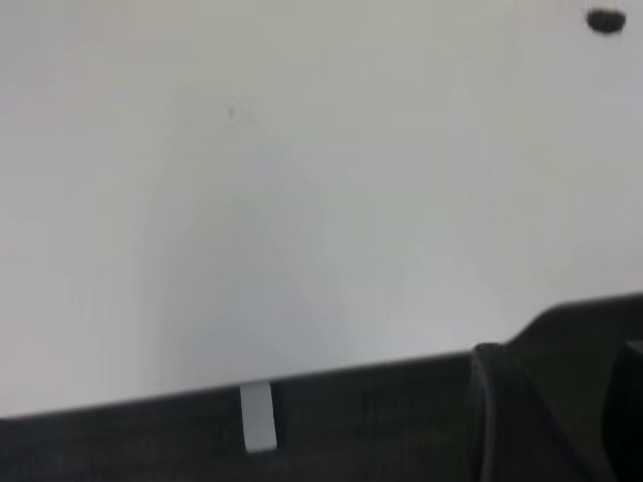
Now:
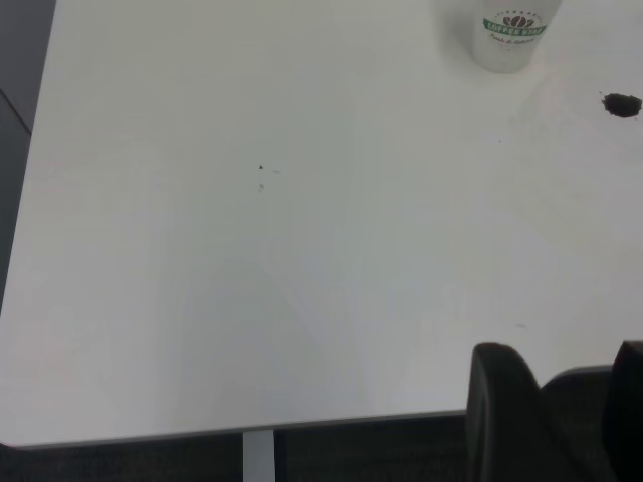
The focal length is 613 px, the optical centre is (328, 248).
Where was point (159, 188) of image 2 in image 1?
[126, 143]
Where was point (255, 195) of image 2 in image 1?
[228, 144]
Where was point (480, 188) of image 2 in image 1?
[461, 119]
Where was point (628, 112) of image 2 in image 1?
[611, 28]
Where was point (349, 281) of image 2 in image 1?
[332, 228]
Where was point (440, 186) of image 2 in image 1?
[420, 120]
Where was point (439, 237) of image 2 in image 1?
[421, 175]
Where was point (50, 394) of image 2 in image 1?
[39, 365]
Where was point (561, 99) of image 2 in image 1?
[541, 17]
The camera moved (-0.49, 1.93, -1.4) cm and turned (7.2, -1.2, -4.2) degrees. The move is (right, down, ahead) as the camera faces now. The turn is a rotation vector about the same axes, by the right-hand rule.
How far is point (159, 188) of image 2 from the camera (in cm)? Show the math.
Same point in image 1: (126, 143)
Lens distortion: small
With the camera's turn undone = (126, 143) rotated by (-7.2, 1.2, 4.2) degrees = (148, 208)
Parallax in y = 208 − 188 = 20 px
Pixels from centre = 208 − 248 = -40 px
Depth = (focal length × move down − pixels from centre × move ahead) / parallax = (613 × 1.93 − (-40) × (-1.4)) / 20 = (1183.09 − 56) / 20 = 1127.09 / 20 = 56.4 cm
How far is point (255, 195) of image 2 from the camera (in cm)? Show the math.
Same point in image 1: (228, 144)
Lens distortion: small
With the camera's turn undone = (228, 144) rotated by (-7.2, 1.2, 4.2) degrees = (247, 216)
Parallax in y = 216 − 195 = 21 px
Pixels from centre = 216 − 248 = -32 px
Depth = (focal length × move down − pixels from centre × move ahead) / parallax = (613 × 1.93 − (-32) × (-1.4)) / 21 = (1183.09 − 44.8) / 21 = 1138.29 / 21 = 54.2 cm
